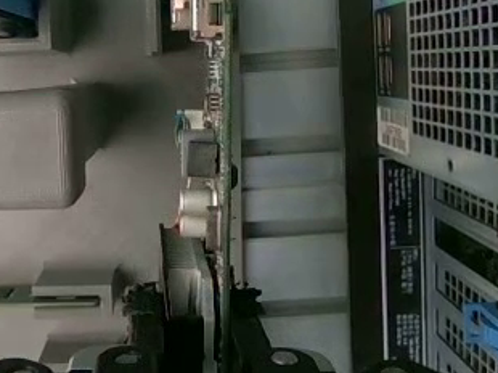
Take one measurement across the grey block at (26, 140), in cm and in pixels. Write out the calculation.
Real size ~ 2.9 cm
Edges: (25, 90), (29, 208)
Apparent size = sqrt((29 - 25)**2 + (208 - 90)**2) = 118 px
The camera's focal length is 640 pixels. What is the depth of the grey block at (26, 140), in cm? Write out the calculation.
Depth = focal length * real size / apparent size = 640 * 2.9 / 118 = 15.7 cm
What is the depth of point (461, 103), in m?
0.194
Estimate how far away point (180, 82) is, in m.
0.293
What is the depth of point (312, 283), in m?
0.304
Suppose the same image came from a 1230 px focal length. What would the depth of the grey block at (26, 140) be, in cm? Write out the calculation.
Depth = focal length * real size / apparent size = 1230 * 2.9 / 118 = 30.2 cm
